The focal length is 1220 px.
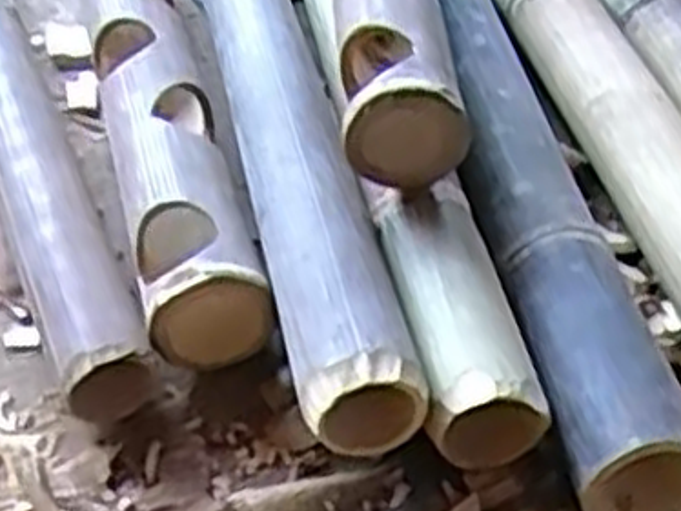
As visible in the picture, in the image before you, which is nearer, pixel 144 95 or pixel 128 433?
pixel 128 433

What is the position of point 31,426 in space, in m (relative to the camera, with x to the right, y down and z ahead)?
(-0.178, 0.098, 0.726)

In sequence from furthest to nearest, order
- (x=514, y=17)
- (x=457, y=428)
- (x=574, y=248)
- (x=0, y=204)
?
(x=514, y=17)
(x=0, y=204)
(x=574, y=248)
(x=457, y=428)

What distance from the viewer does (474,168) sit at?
783mm

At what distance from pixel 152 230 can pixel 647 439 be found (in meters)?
0.320

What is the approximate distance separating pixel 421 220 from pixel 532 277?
0.077 m

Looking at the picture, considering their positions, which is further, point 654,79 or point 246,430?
point 654,79

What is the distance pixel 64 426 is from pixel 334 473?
15.6 cm

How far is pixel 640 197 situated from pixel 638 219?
0.015 metres

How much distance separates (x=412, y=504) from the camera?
68.3cm

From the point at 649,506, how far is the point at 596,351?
88 mm

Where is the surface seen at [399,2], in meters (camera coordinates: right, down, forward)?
(0.039, -0.167, 0.796)

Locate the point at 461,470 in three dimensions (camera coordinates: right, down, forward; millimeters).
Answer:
(68, 120, 692)

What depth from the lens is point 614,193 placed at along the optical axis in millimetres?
820

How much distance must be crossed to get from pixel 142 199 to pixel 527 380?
27.4 cm

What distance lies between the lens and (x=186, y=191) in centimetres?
75.6

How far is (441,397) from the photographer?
2.147 ft

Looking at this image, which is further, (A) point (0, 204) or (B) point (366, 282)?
(A) point (0, 204)

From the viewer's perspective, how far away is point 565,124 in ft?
2.951

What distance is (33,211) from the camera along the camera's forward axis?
0.771 meters

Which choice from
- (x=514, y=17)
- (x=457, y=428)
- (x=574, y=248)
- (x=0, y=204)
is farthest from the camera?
(x=514, y=17)

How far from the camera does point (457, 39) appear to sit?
2.824 feet

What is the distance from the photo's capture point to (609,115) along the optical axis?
2.717 ft
